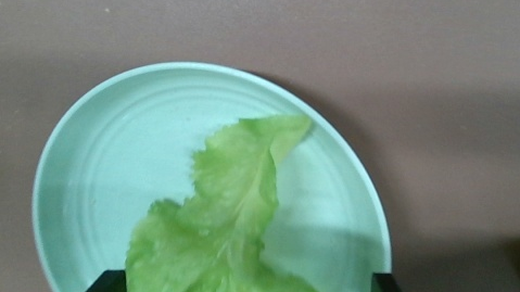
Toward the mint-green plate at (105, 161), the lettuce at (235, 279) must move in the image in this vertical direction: up.
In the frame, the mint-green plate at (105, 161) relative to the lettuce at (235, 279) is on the left.
